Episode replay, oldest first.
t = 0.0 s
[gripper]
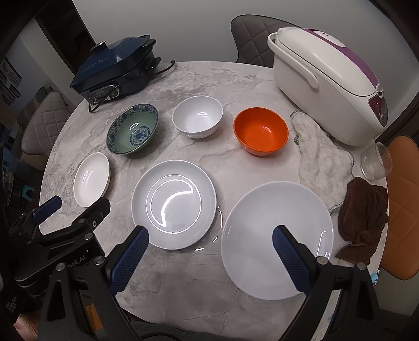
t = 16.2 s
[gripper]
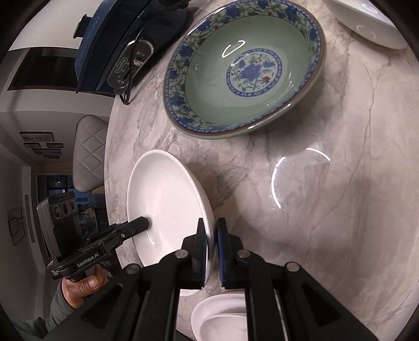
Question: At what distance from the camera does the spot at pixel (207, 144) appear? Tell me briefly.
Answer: It's roughly 17.4 centimeters from the lens.

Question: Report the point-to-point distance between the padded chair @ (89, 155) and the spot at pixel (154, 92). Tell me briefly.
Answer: The distance is about 81.1 centimeters.

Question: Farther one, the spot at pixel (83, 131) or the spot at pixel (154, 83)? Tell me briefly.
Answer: The spot at pixel (83, 131) is further away.

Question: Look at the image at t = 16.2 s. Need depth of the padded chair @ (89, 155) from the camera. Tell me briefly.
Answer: Its depth is about 76.6 centimeters.

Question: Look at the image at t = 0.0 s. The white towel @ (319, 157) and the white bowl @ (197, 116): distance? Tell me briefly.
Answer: Approximately 29.1 centimeters.

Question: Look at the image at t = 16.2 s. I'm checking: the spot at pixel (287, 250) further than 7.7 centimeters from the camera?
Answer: yes

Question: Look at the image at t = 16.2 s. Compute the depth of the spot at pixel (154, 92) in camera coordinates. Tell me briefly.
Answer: It's 25.8 centimeters away.

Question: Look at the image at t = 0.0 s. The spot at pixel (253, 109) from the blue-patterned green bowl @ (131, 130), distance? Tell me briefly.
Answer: Roughly 30.3 centimeters.

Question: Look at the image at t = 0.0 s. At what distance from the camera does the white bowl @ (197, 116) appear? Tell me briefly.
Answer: Roughly 36.4 centimeters.

